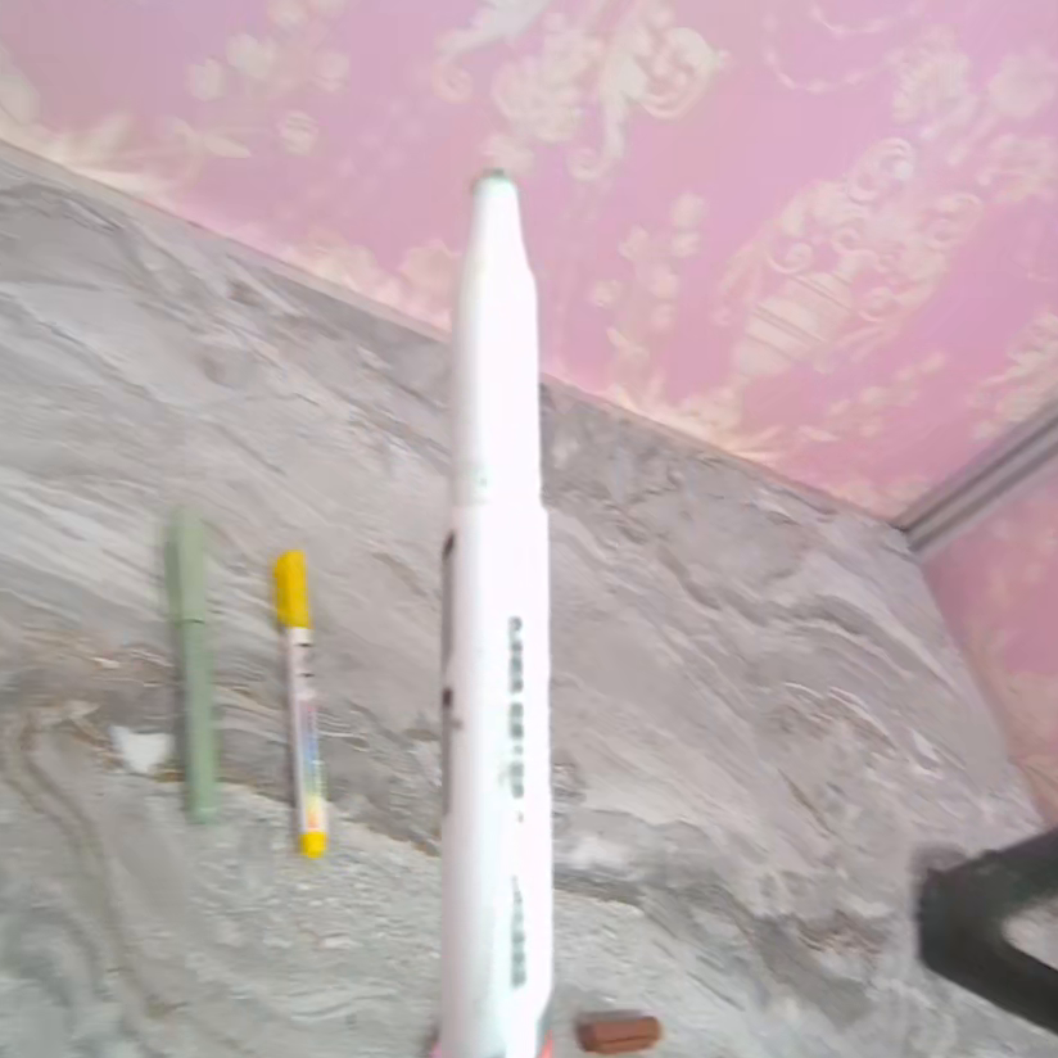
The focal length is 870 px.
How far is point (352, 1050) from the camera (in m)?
0.324
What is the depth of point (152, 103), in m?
0.483
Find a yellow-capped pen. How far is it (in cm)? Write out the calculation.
Pixel: (295, 560)
Endpoints: (286, 553), (315, 857)
Span in the image = √((315 − 286)² + (857 − 553)²) = 305 px
Physical span ≈ 13.8 cm
Depth = focal length × physical span ÷ span in the image = 870 × 13.8 ÷ 305 = 39.4 cm
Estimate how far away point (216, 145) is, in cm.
50.6
